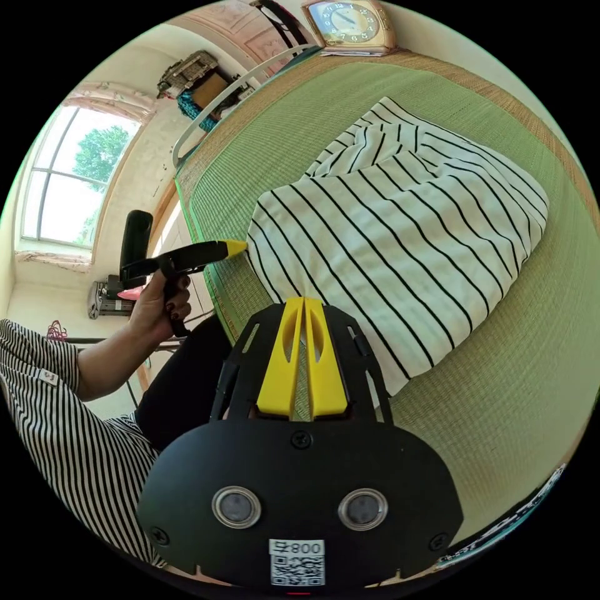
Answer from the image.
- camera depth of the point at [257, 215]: 20 centimeters
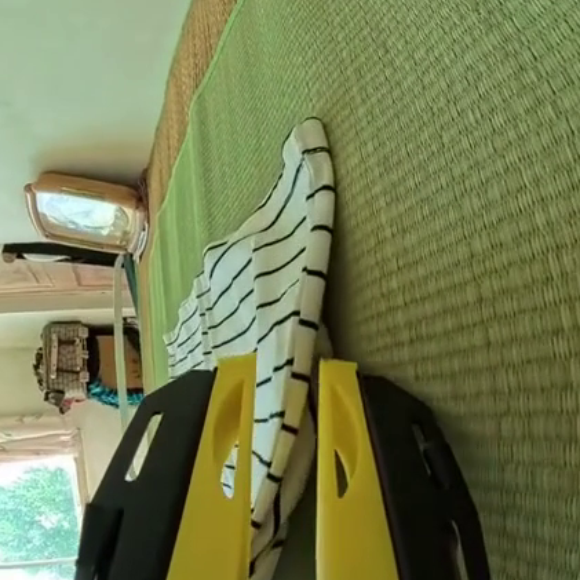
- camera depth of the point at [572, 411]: 10 centimeters
